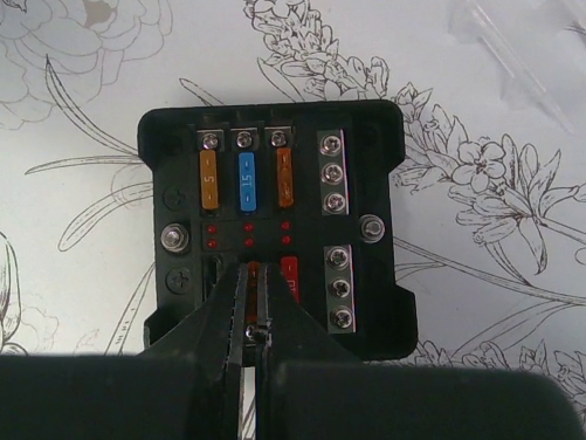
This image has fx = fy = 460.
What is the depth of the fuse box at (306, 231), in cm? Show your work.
Actual span ~ 8.1 cm
Endpoints: (154, 237), (392, 229)
Span in the image = sqrt((392 - 154)**2 + (237 - 229)**2) = 238 px
Depth = focal length * actual span / span in the image = 460 * 8.1 / 238 = 15.7 cm
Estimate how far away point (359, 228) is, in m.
0.16
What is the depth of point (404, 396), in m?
0.03
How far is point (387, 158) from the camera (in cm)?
15.7
